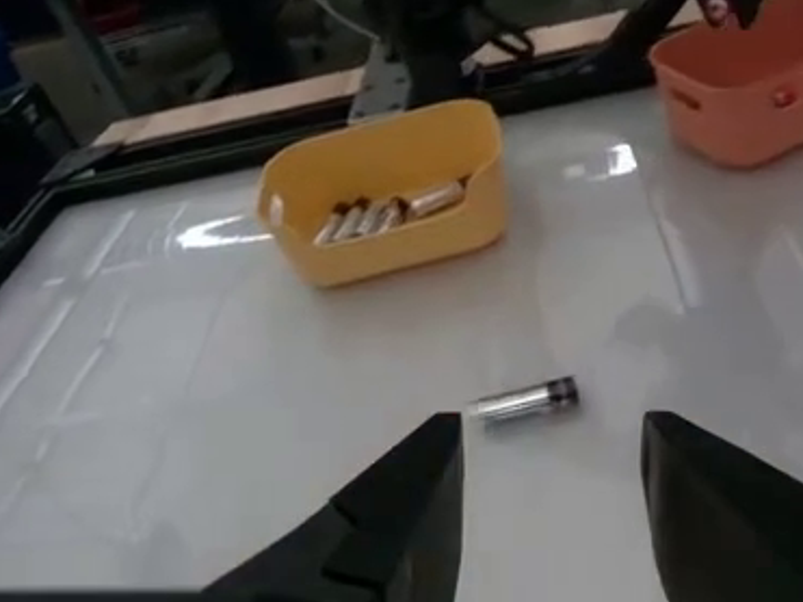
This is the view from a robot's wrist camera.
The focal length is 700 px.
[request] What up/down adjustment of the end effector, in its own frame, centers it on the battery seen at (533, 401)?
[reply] Move the gripper 9.0 centimetres down.
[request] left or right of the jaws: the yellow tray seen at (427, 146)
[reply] Left, no doubt.
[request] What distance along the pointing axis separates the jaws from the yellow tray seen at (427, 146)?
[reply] 38.9 centimetres.
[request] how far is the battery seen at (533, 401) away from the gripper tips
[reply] 21.6 centimetres.
